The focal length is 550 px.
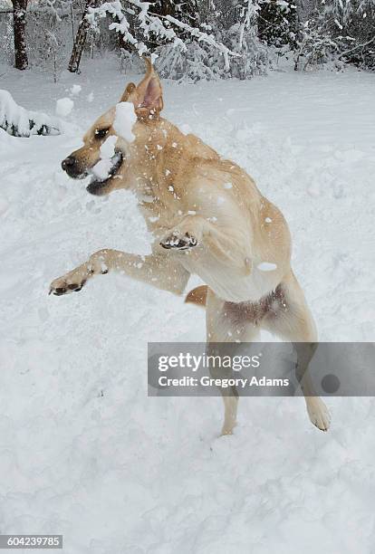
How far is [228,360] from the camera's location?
10.6 feet

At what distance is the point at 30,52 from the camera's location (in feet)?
50.1

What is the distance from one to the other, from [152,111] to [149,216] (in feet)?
1.77

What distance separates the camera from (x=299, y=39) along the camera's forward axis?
14.9 metres

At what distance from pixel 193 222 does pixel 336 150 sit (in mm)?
4770

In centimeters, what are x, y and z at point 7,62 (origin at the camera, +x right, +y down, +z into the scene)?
(-504, -603, 1545)

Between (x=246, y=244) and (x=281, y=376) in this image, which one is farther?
(x=281, y=376)

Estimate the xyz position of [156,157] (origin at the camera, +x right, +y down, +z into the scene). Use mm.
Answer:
(-158, -604, 2795)

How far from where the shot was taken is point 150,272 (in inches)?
116

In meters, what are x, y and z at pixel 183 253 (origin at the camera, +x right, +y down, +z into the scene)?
(-0.02, -0.11, 2.53)

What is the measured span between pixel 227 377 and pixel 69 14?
1562cm

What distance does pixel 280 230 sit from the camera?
3041 millimetres

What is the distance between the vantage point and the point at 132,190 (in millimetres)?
2885

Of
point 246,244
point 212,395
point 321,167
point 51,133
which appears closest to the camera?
point 246,244

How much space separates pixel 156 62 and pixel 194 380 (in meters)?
10.4

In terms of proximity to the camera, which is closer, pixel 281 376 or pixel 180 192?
pixel 180 192

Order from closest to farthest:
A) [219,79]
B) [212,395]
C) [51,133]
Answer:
[212,395], [51,133], [219,79]

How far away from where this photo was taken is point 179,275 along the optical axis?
3.04 meters

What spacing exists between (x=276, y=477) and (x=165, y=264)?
1.26 metres

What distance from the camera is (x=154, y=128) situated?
2816mm

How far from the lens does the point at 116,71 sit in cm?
1428

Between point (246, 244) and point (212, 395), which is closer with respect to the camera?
point (246, 244)

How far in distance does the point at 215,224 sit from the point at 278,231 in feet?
2.03
